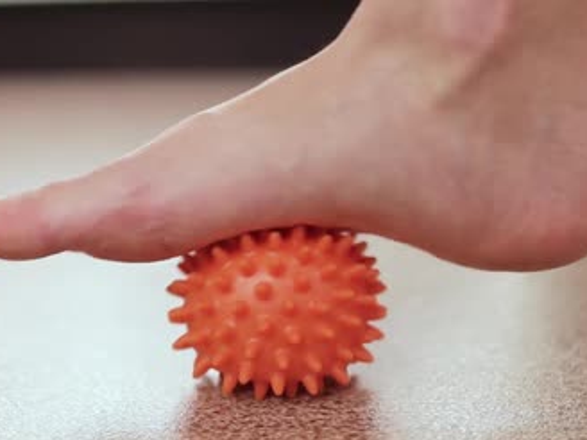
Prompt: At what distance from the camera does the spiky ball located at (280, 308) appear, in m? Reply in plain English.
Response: It's about 0.639 meters away.

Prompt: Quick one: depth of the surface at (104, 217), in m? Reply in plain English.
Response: The camera is 0.649 meters from the surface at (104, 217).

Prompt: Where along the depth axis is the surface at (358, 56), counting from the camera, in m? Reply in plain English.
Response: Somewhere near 0.660 meters.

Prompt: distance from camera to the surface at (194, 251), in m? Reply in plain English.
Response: I'd say 0.666 meters.

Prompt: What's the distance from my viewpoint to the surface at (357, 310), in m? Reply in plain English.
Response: Roughly 0.651 meters.

